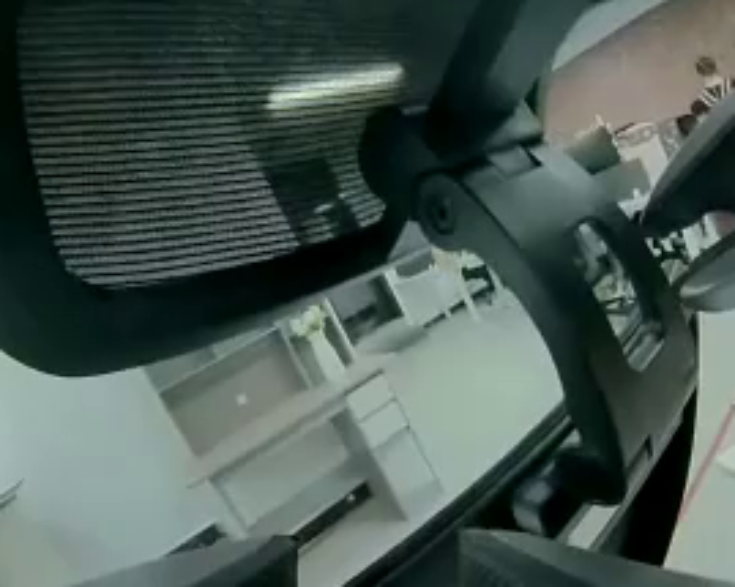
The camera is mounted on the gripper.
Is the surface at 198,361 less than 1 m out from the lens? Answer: No.
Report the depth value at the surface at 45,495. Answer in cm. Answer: 140.9 cm.
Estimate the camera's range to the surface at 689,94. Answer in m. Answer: 3.433 m.
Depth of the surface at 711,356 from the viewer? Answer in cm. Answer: 165.3 cm.
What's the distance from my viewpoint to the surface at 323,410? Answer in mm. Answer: 1601 mm.
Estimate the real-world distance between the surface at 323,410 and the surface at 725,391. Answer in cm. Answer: 172.2 cm.
